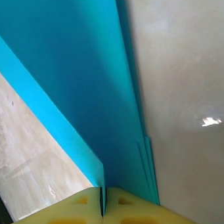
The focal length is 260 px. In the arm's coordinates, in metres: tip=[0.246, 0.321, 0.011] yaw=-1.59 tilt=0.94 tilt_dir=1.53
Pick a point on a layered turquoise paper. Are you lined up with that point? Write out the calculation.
Layered turquoise paper: pixel (44, 42)
Where the gripper would land, going straight down: (115, 195)
Offset right in the image: about -0.020 m
Offset up in the image: about 0.055 m
Image right, in the arm's axes = (cos(yaw), sin(yaw)) = (cos(-1.59), sin(-1.59)) = (-0.019, -1.000)
Image up, in the arm's axes = (-sin(yaw), cos(yaw)) = (1.000, -0.019)
Move = offset right * image right + offset up * image up = -0.020 * (-0.019, -1.000) + 0.055 * (1.000, -0.019) = (0.055, 0.019) m
Target = tip + move = (0.246, 0.321) + (0.055, 0.019) = (0.301, 0.340) m
Distance to move = sqrt(0.055^2 + 0.019^2) = 0.058 m
Lined up (within 0.02 m)? 0.058 >= 0.02, so no
